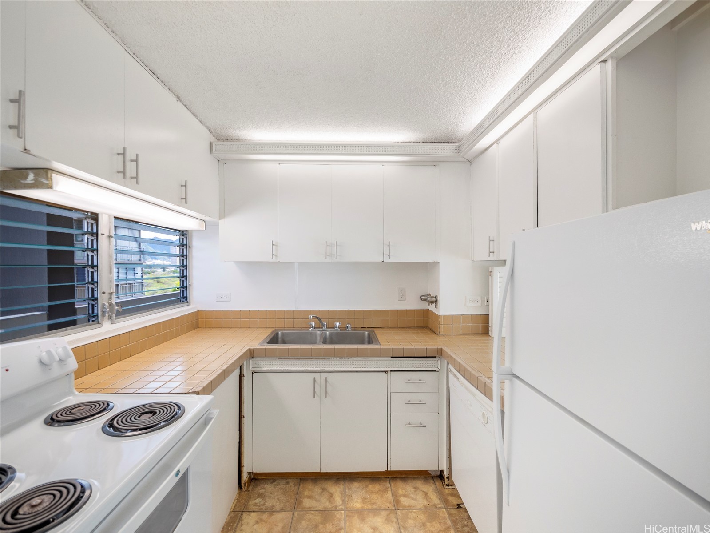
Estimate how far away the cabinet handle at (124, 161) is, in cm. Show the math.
Edge pixels: (123, 146), (123, 179)
True size ≈ 14.6 cm
Size in the image = 179 − 146 = 33 px
Focal length ≈ 290 px
Depth = focal length × true size ÷ size in the image = 290 × 14.6 ÷ 33 = 128.3 cm
